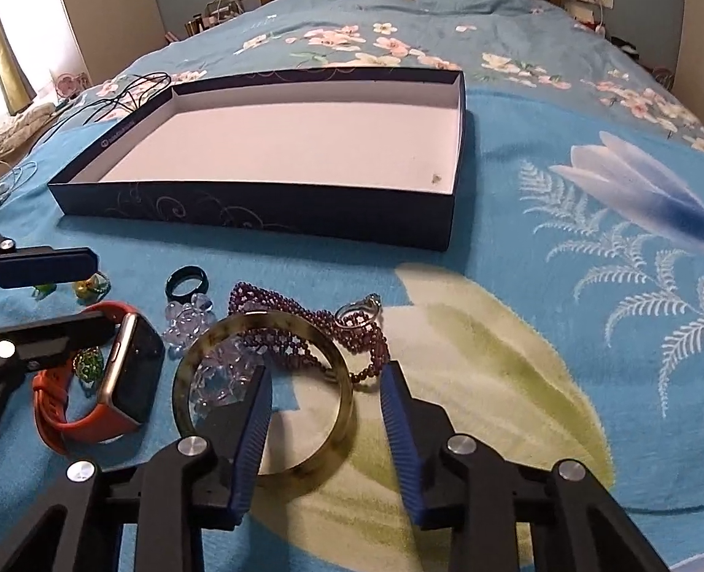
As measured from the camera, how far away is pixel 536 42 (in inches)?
31.04

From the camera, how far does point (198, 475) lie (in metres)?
0.069

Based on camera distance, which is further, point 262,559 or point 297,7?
point 297,7

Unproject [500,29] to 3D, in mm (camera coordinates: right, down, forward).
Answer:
(461, -761, 873)

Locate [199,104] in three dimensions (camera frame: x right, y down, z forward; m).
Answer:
(-0.156, -0.191, 0.338)

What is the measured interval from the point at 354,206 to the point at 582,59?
38.04 inches

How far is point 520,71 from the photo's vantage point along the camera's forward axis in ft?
2.079

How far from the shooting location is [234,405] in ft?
0.314

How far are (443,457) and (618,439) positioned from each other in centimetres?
8.2

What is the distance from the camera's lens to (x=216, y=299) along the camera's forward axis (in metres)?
0.167

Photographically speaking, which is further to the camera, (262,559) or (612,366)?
(612,366)

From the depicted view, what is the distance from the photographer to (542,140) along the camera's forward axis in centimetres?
23.5

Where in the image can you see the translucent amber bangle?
[343,410]

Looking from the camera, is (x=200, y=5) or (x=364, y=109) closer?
(x=364, y=109)

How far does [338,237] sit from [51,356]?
0.140 metres

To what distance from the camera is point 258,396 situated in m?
0.103

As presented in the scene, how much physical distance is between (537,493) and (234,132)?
0.312 metres

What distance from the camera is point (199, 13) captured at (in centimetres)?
205.6
